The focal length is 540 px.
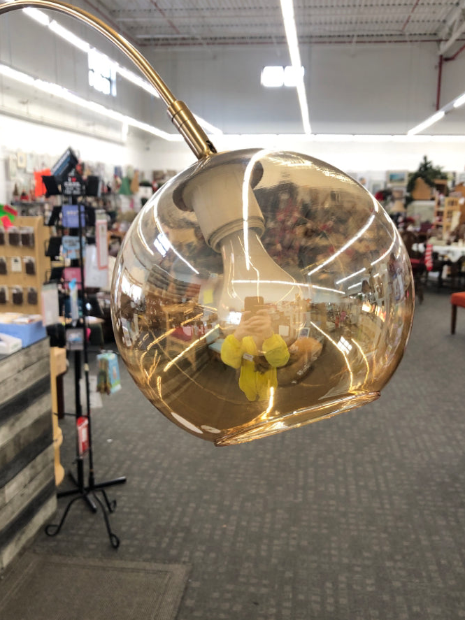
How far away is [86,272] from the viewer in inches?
141

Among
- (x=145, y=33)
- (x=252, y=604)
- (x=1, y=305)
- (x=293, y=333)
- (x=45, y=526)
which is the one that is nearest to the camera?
(x=293, y=333)

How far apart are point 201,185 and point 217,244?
0.26 feet

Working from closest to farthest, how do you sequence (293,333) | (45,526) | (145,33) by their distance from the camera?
(293,333) → (45,526) → (145,33)

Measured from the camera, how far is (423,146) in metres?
14.9

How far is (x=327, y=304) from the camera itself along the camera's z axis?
43cm

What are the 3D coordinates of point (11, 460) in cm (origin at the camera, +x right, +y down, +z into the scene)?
(-107, 73, 262)

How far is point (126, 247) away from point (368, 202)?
23cm

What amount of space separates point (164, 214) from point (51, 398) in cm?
280

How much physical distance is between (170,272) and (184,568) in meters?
2.55

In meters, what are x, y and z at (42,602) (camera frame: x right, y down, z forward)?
(-0.85, 1.31, 2.43)

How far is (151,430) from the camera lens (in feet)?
13.8

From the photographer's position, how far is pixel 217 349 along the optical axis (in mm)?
427

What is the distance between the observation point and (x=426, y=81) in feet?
46.5

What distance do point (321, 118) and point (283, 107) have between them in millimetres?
1069

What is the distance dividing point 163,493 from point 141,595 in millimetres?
853

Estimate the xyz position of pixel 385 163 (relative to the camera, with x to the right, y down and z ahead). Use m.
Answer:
(4.33, -4.13, 15.14)

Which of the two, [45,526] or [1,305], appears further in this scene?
[1,305]

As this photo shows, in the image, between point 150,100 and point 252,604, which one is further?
point 150,100

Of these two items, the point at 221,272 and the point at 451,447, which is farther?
the point at 451,447

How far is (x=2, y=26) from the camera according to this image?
8.36 meters

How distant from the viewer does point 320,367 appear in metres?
0.45

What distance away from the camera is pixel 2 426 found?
2.54 m
